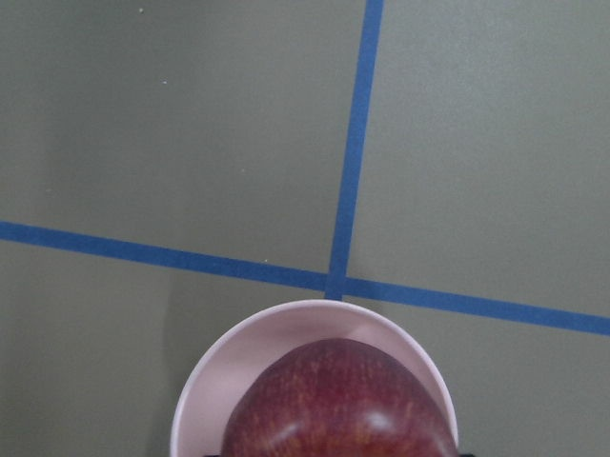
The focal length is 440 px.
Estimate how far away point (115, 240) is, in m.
0.238
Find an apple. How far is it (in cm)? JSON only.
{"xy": [337, 397], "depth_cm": 16.3}
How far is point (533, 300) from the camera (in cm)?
24.5
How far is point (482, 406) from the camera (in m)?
0.241
